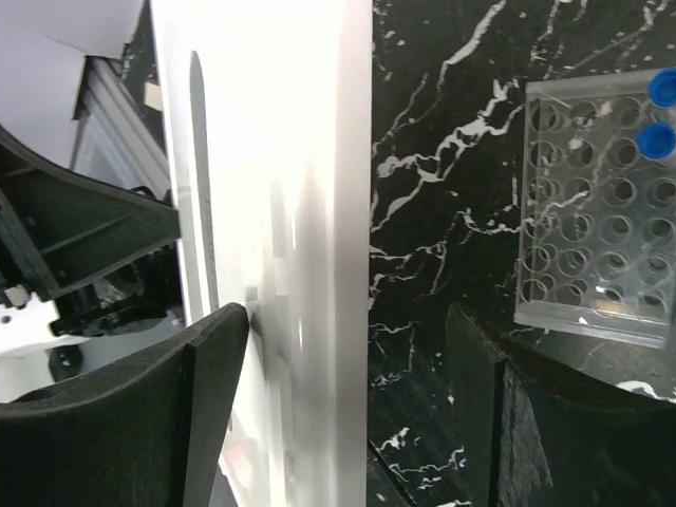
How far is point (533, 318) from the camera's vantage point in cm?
28.5

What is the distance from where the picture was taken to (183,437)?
98 millimetres

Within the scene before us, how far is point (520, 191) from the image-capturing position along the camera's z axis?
0.278m

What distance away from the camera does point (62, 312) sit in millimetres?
387

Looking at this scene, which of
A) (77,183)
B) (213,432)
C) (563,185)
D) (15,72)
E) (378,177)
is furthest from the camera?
(15,72)

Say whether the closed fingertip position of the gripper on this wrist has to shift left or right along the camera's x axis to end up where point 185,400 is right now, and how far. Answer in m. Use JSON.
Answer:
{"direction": "left", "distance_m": 0.035}

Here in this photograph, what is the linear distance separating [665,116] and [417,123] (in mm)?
148

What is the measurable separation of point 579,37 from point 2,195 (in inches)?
11.89

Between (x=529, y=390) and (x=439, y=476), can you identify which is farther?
(x=439, y=476)

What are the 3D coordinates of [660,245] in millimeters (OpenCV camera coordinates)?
(174, -4, 233)

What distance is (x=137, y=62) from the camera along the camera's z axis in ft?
1.753

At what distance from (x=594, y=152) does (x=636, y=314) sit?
3.70 inches

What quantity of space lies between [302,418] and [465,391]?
0.160 feet

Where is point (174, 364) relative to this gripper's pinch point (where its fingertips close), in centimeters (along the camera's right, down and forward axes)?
(-3.6, 0.4, -5.4)

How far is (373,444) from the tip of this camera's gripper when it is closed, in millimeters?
285

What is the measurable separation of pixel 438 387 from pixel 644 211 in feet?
0.607

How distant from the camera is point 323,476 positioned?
12.9 centimetres

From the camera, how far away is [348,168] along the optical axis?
0.304ft

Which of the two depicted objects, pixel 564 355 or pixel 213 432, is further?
pixel 564 355

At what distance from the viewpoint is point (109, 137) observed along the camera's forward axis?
605mm

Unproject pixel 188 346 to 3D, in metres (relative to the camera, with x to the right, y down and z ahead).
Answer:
(-0.033, 0.021, 0.104)

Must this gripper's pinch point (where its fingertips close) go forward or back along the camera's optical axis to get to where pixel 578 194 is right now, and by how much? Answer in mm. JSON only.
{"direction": "forward", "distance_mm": 106}

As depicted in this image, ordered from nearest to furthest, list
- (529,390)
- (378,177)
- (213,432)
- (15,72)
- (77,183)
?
(529,390) < (213,432) < (77,183) < (378,177) < (15,72)

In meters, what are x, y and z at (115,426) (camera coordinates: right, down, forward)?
(-0.034, 0.027, 0.072)

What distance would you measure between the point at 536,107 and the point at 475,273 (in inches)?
4.38

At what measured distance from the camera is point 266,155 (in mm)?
125

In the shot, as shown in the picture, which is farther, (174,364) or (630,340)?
(630,340)
